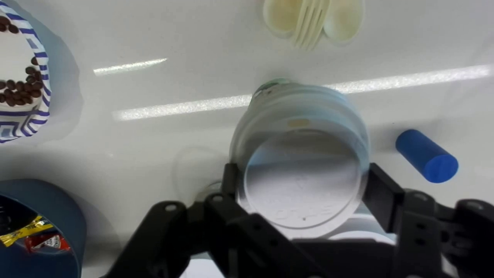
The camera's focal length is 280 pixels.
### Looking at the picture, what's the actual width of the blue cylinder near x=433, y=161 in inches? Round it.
The real width of the blue cylinder near x=433, y=161 is roughly 1 in.

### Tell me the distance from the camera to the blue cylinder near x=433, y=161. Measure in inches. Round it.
From the viewpoint of this photo, the blue cylinder near x=433, y=161 is 10 in away.

